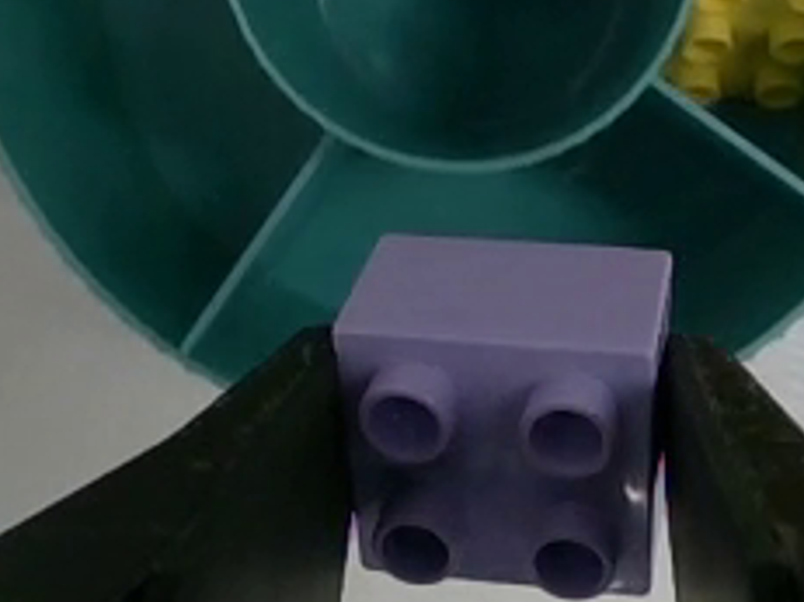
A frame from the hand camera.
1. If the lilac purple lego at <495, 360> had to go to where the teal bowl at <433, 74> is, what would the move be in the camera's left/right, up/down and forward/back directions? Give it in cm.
left 1.8, up 4.1, forward 13.6
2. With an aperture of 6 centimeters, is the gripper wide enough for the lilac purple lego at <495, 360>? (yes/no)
yes
